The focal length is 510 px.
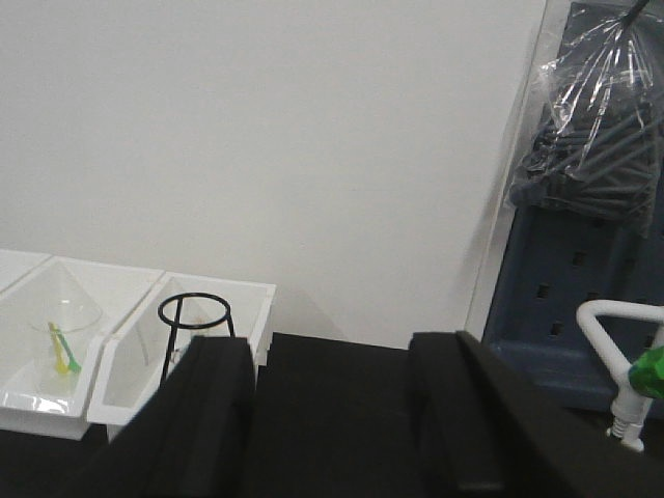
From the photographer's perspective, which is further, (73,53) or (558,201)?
(73,53)

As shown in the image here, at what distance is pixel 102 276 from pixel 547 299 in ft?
2.04

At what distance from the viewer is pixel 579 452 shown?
71 millimetres

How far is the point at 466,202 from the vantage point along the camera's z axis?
72.0 centimetres

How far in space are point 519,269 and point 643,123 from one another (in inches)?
9.25

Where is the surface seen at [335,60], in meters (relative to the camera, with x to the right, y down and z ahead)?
(0.006, -0.224, 0.665)

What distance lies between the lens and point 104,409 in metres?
0.52

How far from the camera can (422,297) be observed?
2.538 feet

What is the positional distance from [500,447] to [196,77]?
67.8cm

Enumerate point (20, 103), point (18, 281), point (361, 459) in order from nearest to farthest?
1. point (361, 459)
2. point (18, 281)
3. point (20, 103)

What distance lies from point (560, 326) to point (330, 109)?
450 millimetres

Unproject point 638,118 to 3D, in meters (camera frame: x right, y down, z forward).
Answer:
(0.354, -0.133, 0.598)

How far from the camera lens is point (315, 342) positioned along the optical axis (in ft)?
2.60

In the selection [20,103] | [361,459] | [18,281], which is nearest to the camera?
[361,459]

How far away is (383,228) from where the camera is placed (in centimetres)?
73.9

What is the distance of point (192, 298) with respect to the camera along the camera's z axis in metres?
0.63

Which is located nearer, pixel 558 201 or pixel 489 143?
pixel 558 201

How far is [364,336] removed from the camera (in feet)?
2.63

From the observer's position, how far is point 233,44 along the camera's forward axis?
0.67m

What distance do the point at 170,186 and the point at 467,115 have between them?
0.42 meters

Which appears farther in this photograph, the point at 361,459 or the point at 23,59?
the point at 23,59

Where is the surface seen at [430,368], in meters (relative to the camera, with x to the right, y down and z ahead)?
(0.019, 0.026, 0.100)
